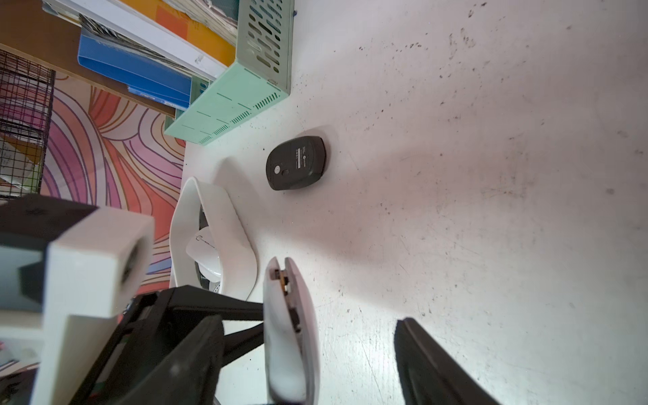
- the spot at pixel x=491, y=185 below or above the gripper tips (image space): Above.
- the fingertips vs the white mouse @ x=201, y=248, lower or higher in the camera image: Lower.
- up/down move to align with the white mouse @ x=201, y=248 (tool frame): Down by 5 inches.
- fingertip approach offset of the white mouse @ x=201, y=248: 9 inches.
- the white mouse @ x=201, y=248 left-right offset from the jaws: Left by 7 inches.
